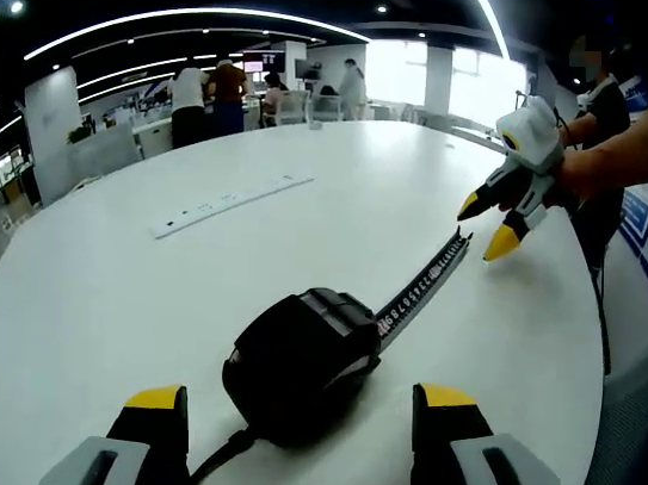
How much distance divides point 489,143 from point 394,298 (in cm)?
324.3

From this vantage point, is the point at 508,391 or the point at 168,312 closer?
the point at 508,391

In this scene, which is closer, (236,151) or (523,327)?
(523,327)

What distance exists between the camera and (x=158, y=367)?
5.88 inches

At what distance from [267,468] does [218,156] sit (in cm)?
68.1

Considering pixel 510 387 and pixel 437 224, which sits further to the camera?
pixel 437 224

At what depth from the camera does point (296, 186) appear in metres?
0.437

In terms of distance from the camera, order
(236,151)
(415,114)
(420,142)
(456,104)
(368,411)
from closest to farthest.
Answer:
(368,411)
(236,151)
(420,142)
(456,104)
(415,114)

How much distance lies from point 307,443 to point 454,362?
131 mm

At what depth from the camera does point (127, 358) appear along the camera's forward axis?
0.149 m

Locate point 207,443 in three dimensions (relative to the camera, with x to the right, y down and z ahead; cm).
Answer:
(-7.4, 12.7, 11.0)

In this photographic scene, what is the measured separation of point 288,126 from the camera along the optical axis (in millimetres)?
1030

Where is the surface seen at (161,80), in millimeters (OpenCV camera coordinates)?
(-3642, -3901, 4062)

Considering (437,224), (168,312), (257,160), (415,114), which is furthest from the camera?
(415,114)

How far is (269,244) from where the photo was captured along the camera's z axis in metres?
0.290

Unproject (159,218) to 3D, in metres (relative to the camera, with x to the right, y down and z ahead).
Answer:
(-0.258, -0.043, 0.338)

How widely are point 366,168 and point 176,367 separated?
0.523 m

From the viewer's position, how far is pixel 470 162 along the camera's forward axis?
2.588 feet

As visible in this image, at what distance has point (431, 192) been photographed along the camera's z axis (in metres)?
0.466

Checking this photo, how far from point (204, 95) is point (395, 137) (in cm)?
252.2

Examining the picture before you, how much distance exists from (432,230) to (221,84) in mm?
2947

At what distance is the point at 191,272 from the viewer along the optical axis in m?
0.243

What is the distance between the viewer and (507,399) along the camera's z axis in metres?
0.135
